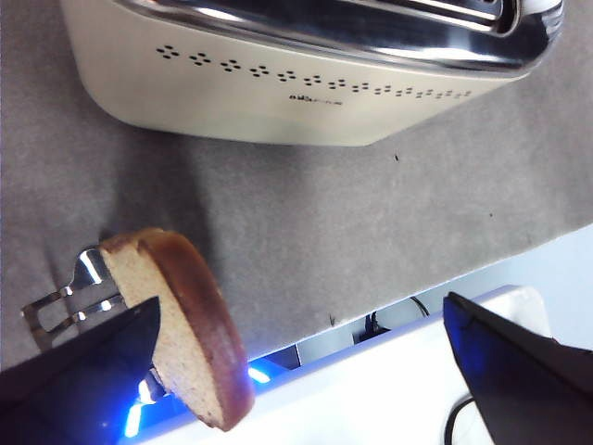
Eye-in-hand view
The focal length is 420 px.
Lining up with the toaster near (274, 71) — what's the left/right and up/down move for the gripper?
1: left: 1 cm and up: 7 cm
2: left: 1 cm and down: 7 cm
1
Is the bread near (200, 361) further left than the gripper is?
1: No
2: Yes
2
What is the remaining forward travel for the fingers to reach the toaster near (274, 71)?
1: 9 cm
2: 18 cm
1
